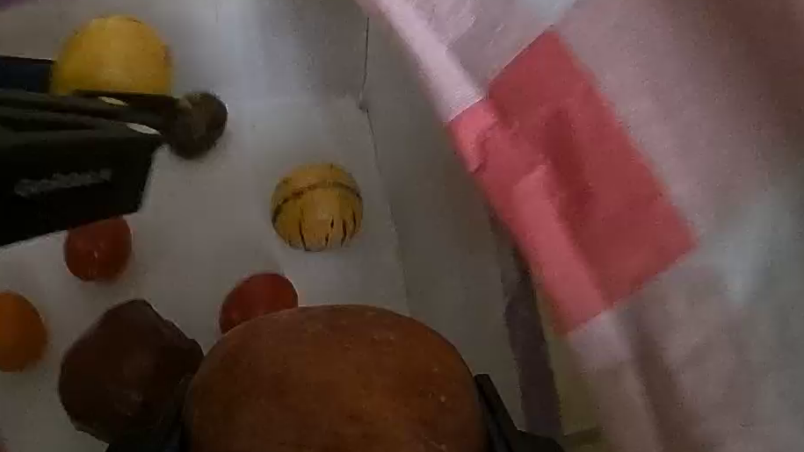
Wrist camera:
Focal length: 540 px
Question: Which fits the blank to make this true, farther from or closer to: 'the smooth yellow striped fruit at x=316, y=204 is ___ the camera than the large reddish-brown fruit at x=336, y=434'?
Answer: Farther from

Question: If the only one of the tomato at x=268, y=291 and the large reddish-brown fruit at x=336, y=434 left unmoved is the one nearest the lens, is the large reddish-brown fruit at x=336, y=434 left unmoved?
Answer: Yes

